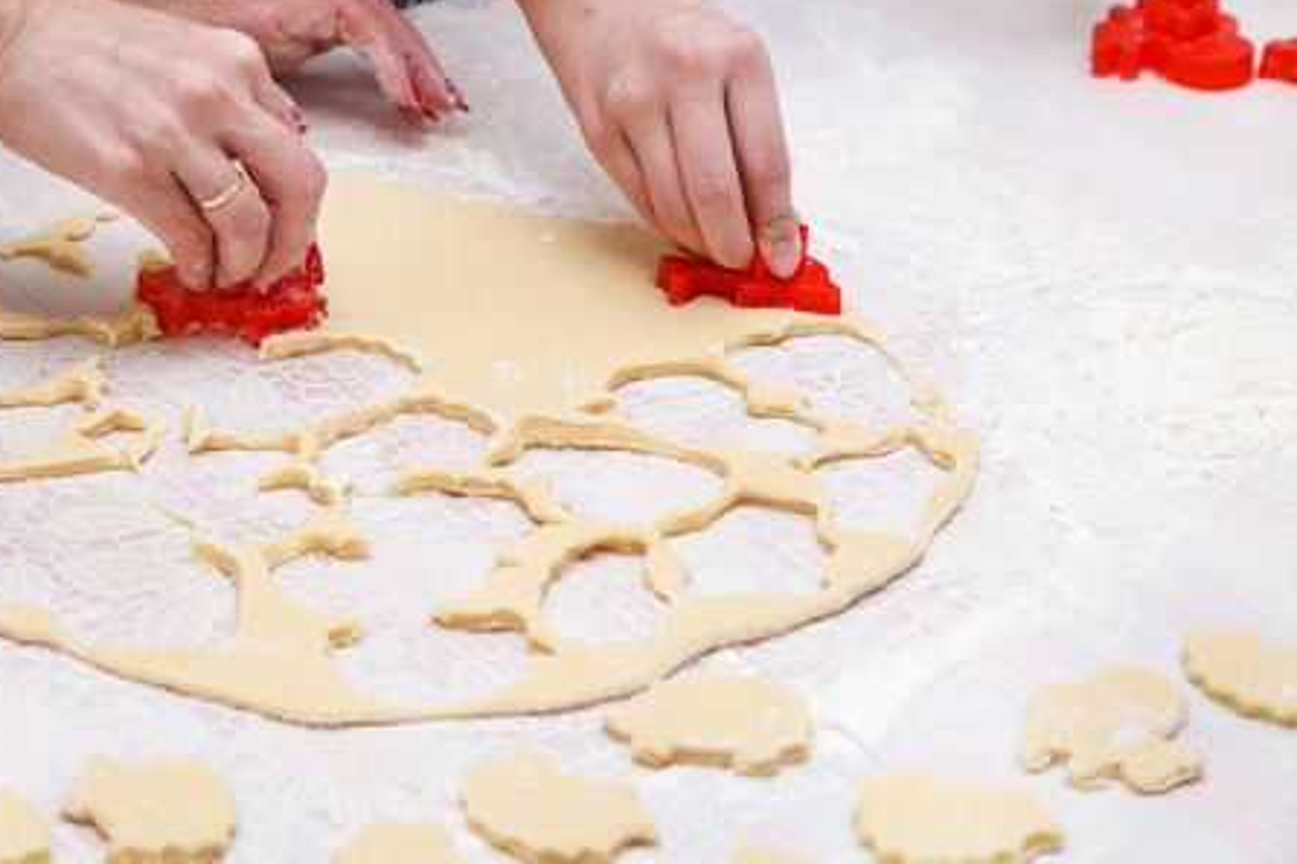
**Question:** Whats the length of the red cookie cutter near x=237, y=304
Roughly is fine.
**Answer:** about 7 cm

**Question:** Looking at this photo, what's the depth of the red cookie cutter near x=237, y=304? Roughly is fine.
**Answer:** about 120 cm

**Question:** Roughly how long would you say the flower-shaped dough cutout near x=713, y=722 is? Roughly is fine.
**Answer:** about 6 cm

